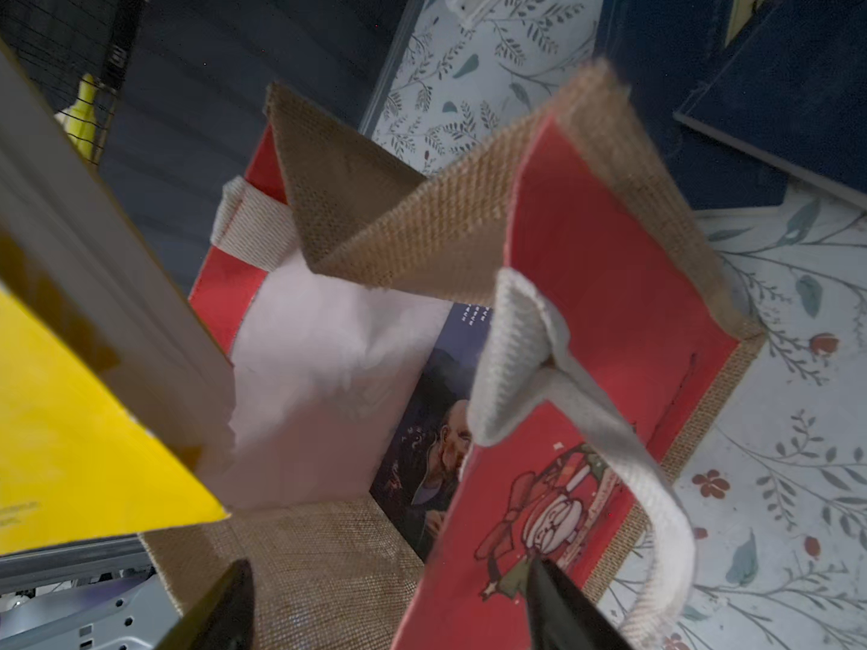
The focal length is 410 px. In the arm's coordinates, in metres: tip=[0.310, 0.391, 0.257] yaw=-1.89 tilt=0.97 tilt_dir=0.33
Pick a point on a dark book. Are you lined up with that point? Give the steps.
Dark book: at (438, 426)
Going straight down, the gripper lands at: (638, 512)
Error right in the picture ≈ -0.105 m
Error up in the picture ≈ 0.052 m
Picture right, in the arm's axes = (cos(yaw), sin(yaw)) = (cos(-1.89), sin(-1.89)) = (-0.314, -0.949)
Picture up, in the arm's axes = (-sin(yaw), cos(yaw)) = (0.949, -0.314)
Move = error right * picture right + error up * picture up = -0.105 * (-0.314, -0.949) + 0.052 * (0.949, -0.314) = (0.082, 0.083) m
New position = tip + move = (0.310, 0.391) + (0.082, 0.083) = (0.392, 0.474) m
Length of the move = sqrt(0.082^2 + 0.083^2) = 0.117 m
Lined up (within 0.02 m)? 0.117 >= 0.02, so no
